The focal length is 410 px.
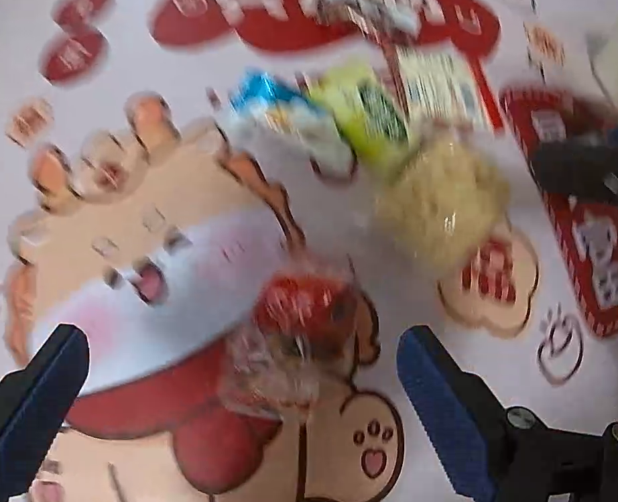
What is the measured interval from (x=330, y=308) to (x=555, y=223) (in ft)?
0.612

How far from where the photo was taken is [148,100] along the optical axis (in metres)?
0.243

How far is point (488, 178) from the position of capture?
0.225 m

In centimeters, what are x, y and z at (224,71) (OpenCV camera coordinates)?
(-5.5, -12.2, 25.8)

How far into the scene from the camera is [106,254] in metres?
0.207

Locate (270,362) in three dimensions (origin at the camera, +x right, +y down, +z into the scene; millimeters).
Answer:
(-18, 56, 202)

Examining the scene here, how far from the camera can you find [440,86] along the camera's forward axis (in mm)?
260

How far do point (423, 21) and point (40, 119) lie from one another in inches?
12.39

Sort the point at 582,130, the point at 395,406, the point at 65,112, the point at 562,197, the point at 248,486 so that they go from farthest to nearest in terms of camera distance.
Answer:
1. the point at 582,130
2. the point at 562,197
3. the point at 65,112
4. the point at 395,406
5. the point at 248,486

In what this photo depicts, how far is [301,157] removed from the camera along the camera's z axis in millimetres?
243

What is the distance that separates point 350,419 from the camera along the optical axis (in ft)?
0.652

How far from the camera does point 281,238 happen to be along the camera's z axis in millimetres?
225

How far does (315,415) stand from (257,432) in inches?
1.18

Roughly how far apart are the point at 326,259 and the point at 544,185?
17.4 centimetres

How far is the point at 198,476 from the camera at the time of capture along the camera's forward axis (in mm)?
178

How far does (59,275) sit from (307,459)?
0.166 meters

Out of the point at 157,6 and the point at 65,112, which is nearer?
the point at 65,112

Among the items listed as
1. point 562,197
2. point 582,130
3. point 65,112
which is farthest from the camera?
point 582,130

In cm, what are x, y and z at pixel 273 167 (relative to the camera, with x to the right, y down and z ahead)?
(-2.0, -4.9, 23.8)

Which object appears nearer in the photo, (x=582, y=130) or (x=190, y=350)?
(x=190, y=350)

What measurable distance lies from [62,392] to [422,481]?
0.185 metres

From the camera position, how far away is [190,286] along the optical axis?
0.209 m
